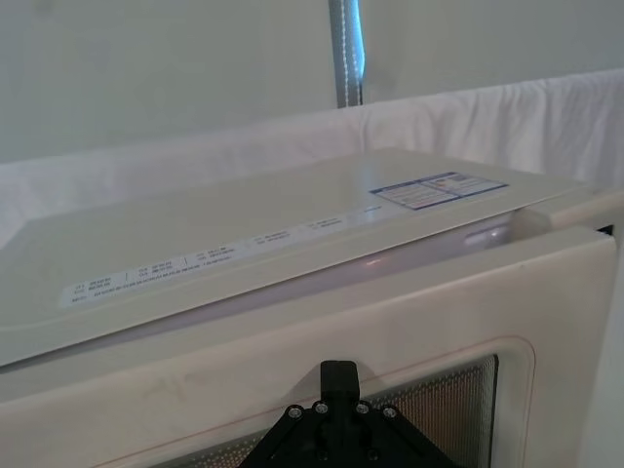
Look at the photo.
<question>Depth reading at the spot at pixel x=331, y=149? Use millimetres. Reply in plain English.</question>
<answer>It's 547 mm away.</answer>
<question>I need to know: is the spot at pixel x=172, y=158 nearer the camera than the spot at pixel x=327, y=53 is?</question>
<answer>Yes.</answer>
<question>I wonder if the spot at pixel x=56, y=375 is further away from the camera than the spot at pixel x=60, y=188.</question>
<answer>No.</answer>
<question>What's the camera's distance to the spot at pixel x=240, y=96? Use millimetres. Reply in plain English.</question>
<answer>I'd estimate 726 mm.</answer>
